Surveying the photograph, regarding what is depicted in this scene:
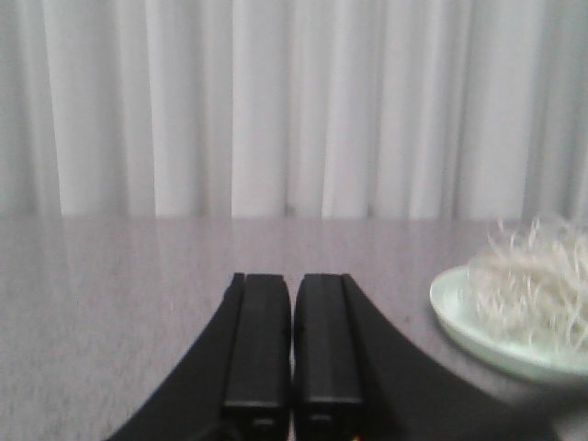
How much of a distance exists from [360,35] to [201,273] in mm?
428

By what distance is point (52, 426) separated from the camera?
26.2 centimetres

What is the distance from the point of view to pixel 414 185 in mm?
739

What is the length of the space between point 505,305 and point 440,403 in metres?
0.32

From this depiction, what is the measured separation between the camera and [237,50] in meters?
0.68

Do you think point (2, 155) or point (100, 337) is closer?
point (100, 337)

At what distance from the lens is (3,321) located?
393mm

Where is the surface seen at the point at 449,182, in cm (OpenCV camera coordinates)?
(25.8, -3.0, 75.2)

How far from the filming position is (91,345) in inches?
13.85

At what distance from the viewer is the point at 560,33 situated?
71.1 cm

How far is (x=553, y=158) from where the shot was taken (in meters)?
0.75

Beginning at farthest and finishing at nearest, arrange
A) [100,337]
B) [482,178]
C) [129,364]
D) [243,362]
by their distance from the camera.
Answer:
[482,178] → [100,337] → [129,364] → [243,362]

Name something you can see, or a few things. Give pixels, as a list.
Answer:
- plate (458, 317)

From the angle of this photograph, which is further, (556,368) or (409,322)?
(409,322)

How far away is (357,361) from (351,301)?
0.02 meters

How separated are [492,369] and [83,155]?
653 millimetres

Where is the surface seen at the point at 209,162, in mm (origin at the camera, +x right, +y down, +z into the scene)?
(-142, -63, 747)

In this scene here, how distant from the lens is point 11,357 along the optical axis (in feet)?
1.10
